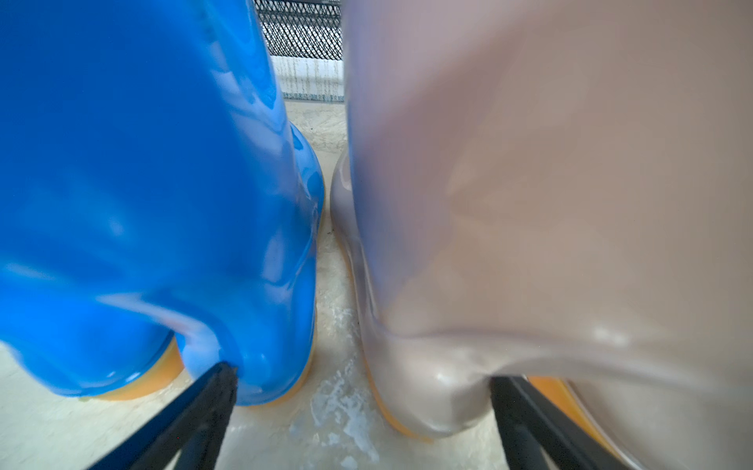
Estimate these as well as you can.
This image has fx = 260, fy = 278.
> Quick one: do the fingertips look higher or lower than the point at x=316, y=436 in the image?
In the image, the fingertips appear higher than the point at x=316, y=436.
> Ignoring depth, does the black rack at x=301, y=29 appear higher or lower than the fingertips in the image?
The black rack at x=301, y=29 is higher in the image.
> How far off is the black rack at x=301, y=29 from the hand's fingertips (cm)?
Looks like 39.8 cm.
